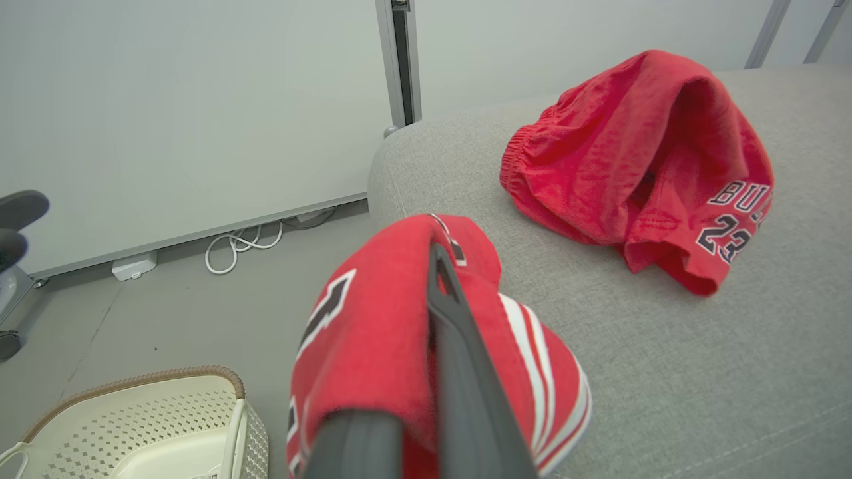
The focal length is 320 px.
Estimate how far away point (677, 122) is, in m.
0.187
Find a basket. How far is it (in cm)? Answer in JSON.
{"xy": [167, 424], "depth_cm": 46.0}
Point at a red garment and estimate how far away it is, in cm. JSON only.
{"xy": [637, 168], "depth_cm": 18.6}
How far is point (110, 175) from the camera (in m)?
0.655
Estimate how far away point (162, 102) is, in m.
0.605
